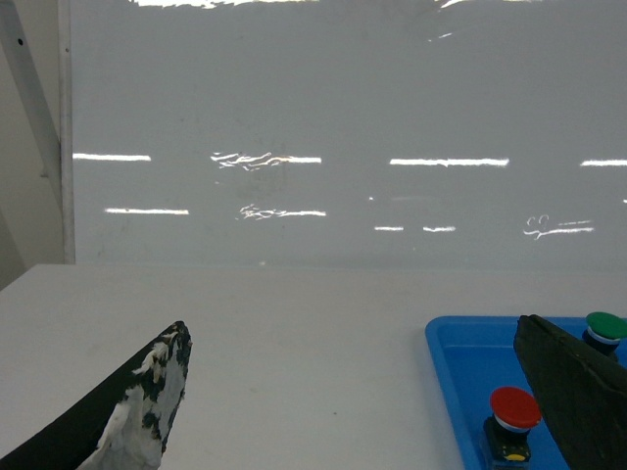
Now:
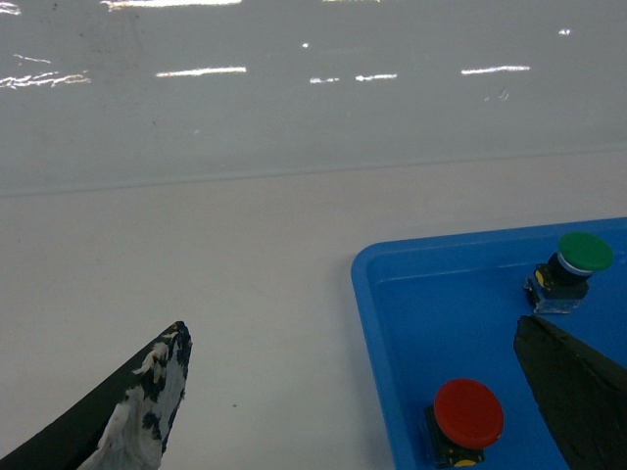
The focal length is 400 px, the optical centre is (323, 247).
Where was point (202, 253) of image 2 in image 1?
[310, 316]
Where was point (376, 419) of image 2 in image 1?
[445, 437]
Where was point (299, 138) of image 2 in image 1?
[384, 246]
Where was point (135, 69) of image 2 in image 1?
[279, 191]
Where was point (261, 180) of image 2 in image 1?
[353, 274]
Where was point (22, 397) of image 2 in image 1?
[185, 390]
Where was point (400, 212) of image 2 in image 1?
[462, 303]
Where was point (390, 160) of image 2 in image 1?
[453, 268]
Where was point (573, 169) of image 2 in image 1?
[610, 286]
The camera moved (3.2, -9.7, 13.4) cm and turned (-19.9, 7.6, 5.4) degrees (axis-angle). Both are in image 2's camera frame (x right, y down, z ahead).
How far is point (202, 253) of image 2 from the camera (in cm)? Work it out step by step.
In image 1: (310, 316)
Lens distortion: small
With the camera's turn undone = (310, 316) rotated by (19.9, -7.6, -5.4) degrees = (256, 179)
Disparity in y = 179 - 253 = -74 px
Pixels from centre = 179 - 247 = -68 px
Depth = (focal length * move down - pixels from centre * move ahead) / disparity = (400 * (-9.7) - (-68) * 13.4) / (-74) = (-3880 - (-911.2)) / (-74) = -2968.8 / (-74) = 40.1 cm
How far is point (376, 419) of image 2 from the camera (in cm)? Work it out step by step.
In image 1: (445, 437)
Lens distortion: small
With the camera's turn undone = (445, 437) rotated by (19.9, -7.6, -5.4) degrees = (390, 274)
Disparity in y = 274 - 419 = -145 px
Pixels from centre = 274 - 247 = 27 px
Depth = (focal length * move down - pixels from centre * move ahead) / disparity = (400 * (-9.7) - 27 * 13.4) / (-145) = (-3880 - 361.8) / (-145) = -4241.8 / (-145) = 29.3 cm
